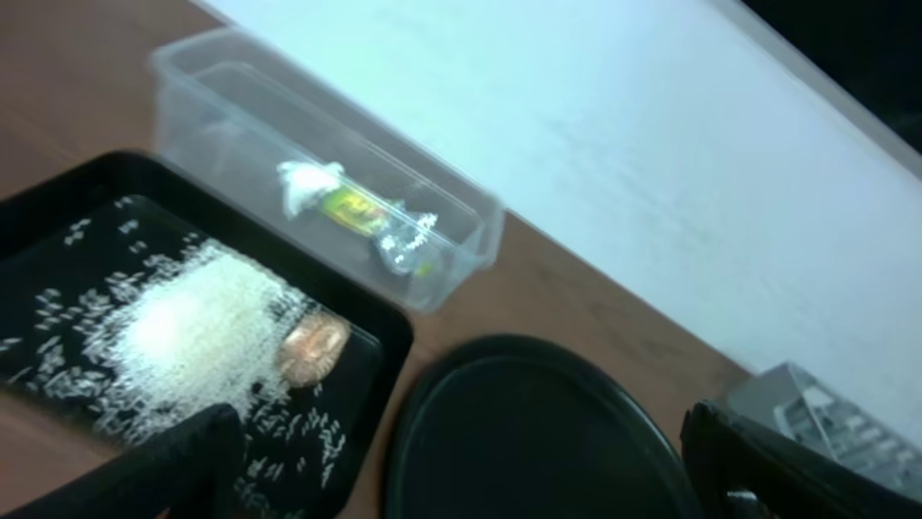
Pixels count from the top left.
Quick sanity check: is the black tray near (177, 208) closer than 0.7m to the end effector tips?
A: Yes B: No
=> A
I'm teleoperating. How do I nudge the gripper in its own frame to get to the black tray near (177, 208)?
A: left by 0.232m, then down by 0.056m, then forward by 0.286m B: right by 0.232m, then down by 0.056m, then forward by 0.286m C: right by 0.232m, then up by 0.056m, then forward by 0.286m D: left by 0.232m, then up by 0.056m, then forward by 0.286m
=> A
